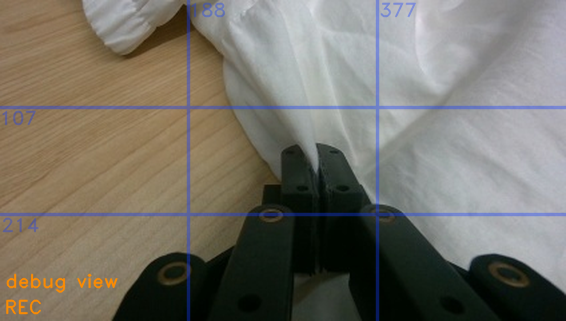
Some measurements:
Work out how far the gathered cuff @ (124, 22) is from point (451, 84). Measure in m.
0.154 m
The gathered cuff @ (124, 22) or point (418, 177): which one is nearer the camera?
point (418, 177)
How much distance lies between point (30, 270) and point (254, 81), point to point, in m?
0.100 m
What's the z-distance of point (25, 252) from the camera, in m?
0.098 m
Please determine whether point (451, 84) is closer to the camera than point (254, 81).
no
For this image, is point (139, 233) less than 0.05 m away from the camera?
no
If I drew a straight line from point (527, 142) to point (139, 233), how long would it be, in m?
0.158 m
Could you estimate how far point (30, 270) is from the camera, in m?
0.095 m
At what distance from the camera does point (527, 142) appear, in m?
0.120 m
